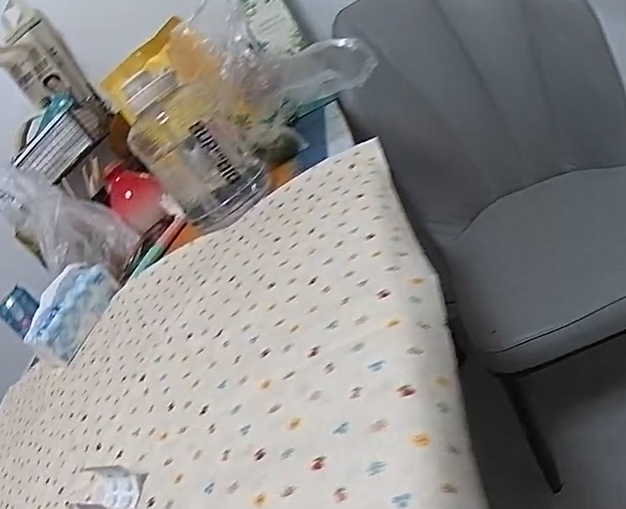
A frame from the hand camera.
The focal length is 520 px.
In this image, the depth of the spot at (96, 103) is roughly 992 millimetres.
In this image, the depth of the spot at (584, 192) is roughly 809 millimetres.
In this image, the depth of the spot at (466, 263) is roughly 820 millimetres.
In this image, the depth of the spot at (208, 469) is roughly 281 millimetres.
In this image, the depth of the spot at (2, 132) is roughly 1031 millimetres.
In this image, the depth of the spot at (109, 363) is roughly 518 millimetres.
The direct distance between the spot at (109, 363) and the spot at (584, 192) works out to 781 millimetres.
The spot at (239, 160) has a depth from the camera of 622 millimetres.
